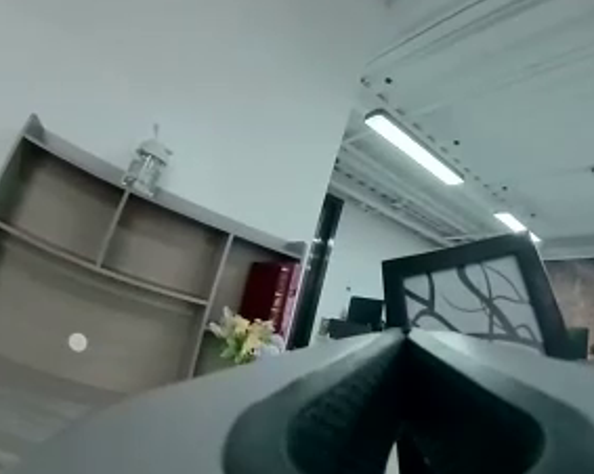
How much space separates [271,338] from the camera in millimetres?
924

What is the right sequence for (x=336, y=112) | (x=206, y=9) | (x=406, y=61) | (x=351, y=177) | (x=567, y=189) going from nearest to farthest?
(x=206, y=9) < (x=336, y=112) < (x=406, y=61) < (x=567, y=189) < (x=351, y=177)

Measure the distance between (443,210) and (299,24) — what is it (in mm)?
3525

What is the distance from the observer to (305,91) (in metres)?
1.261

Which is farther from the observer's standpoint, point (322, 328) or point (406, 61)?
point (322, 328)

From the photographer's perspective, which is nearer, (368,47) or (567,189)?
(368,47)

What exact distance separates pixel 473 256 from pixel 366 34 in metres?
1.693

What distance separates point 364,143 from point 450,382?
10.702 ft

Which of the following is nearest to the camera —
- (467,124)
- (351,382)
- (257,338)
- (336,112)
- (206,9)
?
(351,382)

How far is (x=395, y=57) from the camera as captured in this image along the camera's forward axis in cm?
197.6

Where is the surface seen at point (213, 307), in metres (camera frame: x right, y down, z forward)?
(-0.271, 0.226, 1.066)

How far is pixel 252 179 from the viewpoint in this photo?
45.18 inches

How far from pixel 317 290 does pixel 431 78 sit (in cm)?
298.2

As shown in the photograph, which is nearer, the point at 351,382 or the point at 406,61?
the point at 351,382

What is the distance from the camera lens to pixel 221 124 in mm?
1090

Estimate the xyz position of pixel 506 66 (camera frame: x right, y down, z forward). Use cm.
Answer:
(139.6, -116.9, 162.7)

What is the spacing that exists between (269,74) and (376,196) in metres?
3.358

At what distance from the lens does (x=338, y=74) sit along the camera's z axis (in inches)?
53.29

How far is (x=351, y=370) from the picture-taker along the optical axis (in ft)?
0.297

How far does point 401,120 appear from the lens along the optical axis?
2.643 m

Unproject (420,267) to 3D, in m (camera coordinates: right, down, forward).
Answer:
(0.085, 0.024, 0.212)

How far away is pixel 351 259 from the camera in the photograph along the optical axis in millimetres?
4504

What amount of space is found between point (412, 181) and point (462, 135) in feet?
3.883
